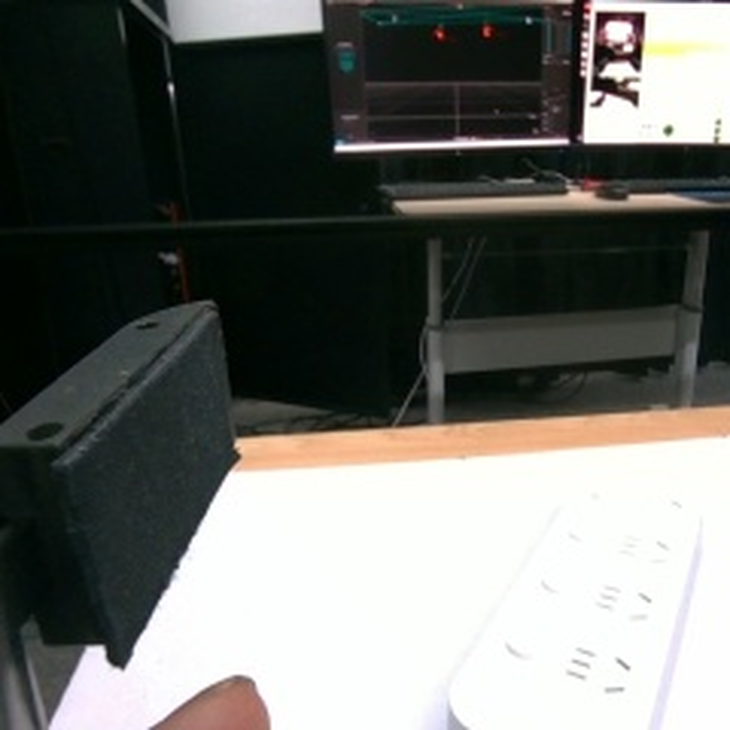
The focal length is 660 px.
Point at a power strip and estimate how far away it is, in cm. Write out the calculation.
Location: (570, 664)
Edges: (502, 600), (676, 641)
Apparent size = √((676 - 502)² + (641 - 600)²) = 179 px
True size ≈ 7.3 cm
Depth = focal length · true size / apparent size = 660 · 7.3 / 179 = 26.9 cm
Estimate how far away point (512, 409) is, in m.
2.30
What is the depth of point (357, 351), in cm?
211.6
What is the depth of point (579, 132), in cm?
180.2
